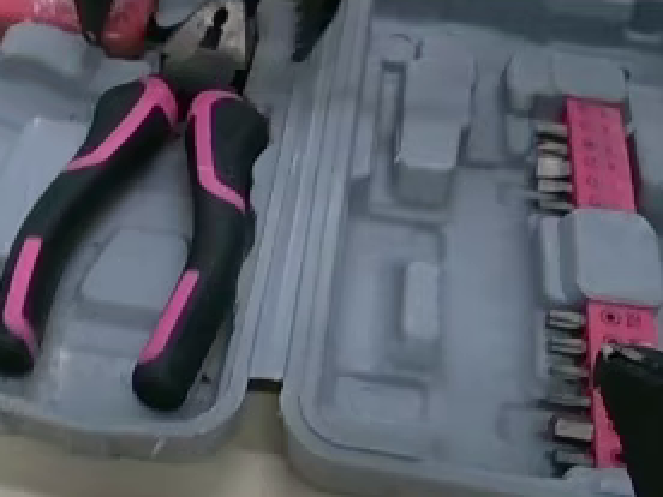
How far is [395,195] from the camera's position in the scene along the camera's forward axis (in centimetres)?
26.1

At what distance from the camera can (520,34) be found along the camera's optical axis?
0.325 metres

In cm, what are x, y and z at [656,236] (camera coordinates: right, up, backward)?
(8.6, 0.3, -26.4)

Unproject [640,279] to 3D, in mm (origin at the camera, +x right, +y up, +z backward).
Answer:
(73, -8, -236)

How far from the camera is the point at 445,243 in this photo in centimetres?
25.2

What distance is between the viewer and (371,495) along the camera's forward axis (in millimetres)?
207

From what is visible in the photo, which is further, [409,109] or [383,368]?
[409,109]

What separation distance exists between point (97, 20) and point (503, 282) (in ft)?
0.453

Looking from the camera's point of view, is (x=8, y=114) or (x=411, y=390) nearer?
(x=411, y=390)

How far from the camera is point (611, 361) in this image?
0.105m

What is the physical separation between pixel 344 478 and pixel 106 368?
0.061 m

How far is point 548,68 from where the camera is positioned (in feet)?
0.962

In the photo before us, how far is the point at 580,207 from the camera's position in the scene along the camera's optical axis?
0.255 meters

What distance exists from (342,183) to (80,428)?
9.4 centimetres

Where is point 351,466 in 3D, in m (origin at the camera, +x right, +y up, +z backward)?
(0.004, -0.045, -0.197)

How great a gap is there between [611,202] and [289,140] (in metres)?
0.086

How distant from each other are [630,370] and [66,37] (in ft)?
0.758

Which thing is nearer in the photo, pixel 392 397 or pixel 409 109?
pixel 392 397

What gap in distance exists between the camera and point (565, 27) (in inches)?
12.68

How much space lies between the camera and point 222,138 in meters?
0.253

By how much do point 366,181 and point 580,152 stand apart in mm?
60
